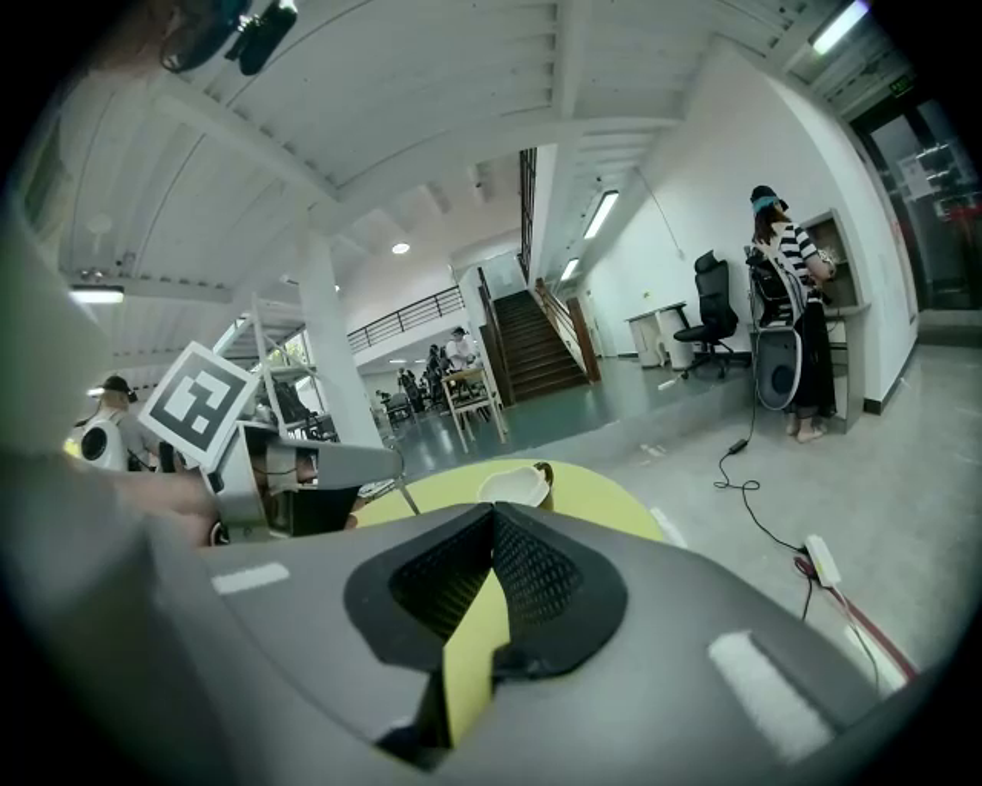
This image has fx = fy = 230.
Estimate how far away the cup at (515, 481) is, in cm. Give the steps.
Actual size ≈ 8.3 cm
Edge pixels: (488, 478), (551, 485)
Size in pixels = √((551 − 488)² + (485 − 478)²) = 63 px
Depth = focal length × actual size ÷ size in pixels = 230 × 8.3 ÷ 63 = 30.3 cm
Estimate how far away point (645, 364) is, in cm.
277.6
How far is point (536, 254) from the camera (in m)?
3.844
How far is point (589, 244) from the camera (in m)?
3.749
